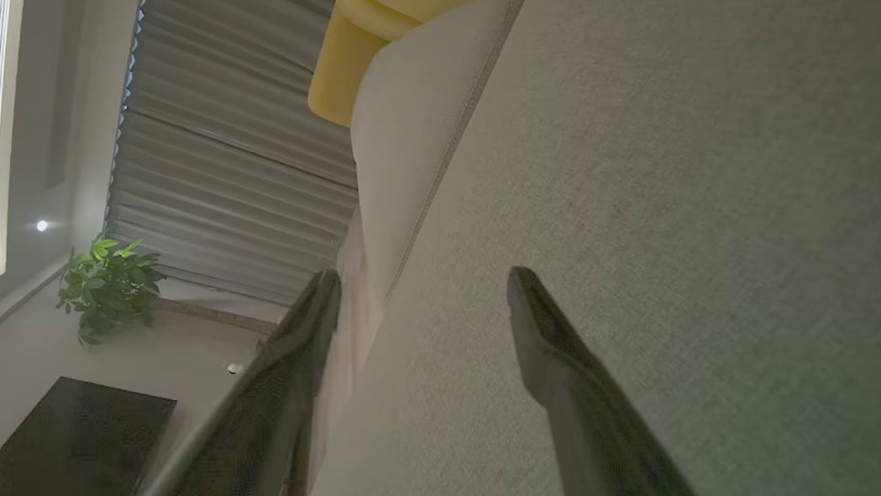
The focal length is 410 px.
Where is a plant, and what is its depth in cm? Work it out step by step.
Pixel: (102, 282)
Edges: (87, 251), (136, 324)
Apparent span = √((136 - 87)² + (324 - 251)²) = 88 px
Real span ≈ 65.4 cm
Depth = focal length · real span / apparent span = 410 · 65.4 / 88 = 304.7 cm
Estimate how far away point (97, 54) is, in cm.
296.8
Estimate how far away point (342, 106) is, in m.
2.769
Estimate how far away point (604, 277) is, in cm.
17.4
